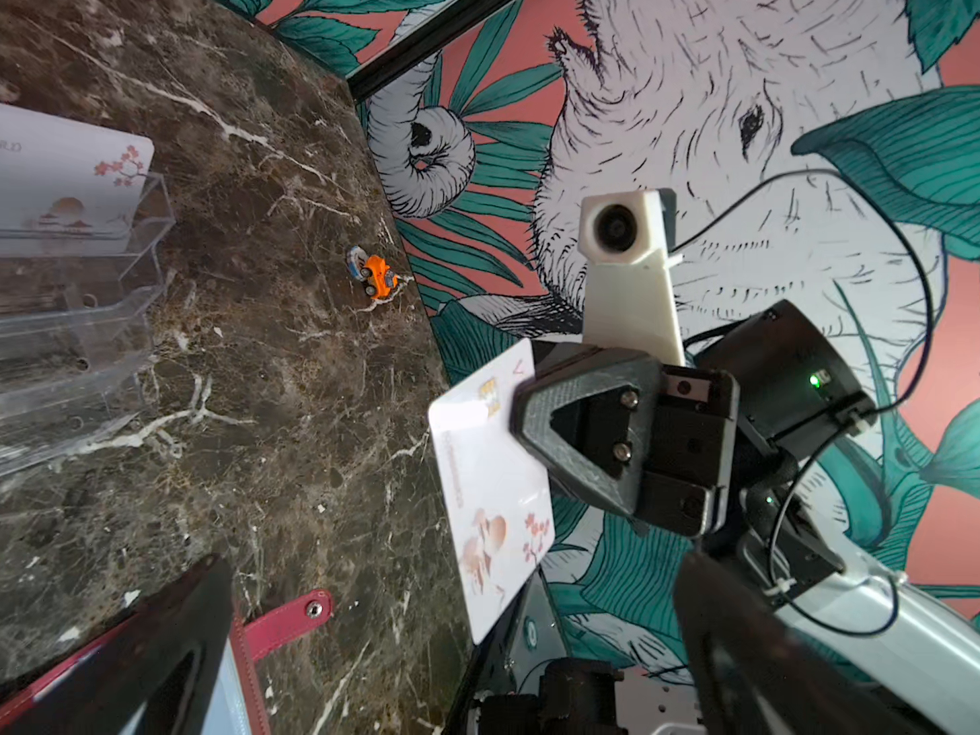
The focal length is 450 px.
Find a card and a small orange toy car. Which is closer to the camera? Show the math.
Card: at (490, 475), depth ≈ 15.4 cm
Small orange toy car: at (369, 270), depth ≈ 53.1 cm
Depths: 15.4 < 53.1
Closer: card
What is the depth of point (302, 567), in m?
0.343
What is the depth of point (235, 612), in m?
0.286
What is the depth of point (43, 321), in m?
0.201
